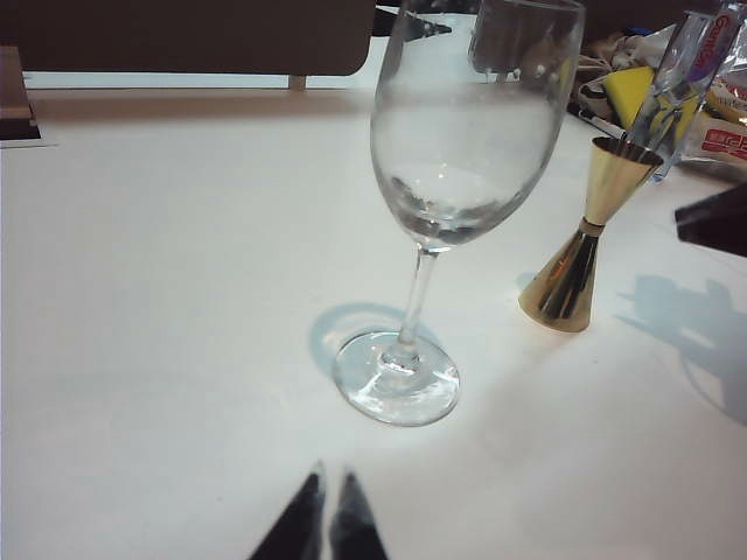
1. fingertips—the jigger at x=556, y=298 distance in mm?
~302 millimeters
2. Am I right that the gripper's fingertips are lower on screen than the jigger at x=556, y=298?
yes
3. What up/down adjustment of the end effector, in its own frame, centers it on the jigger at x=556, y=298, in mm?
109 millimeters down
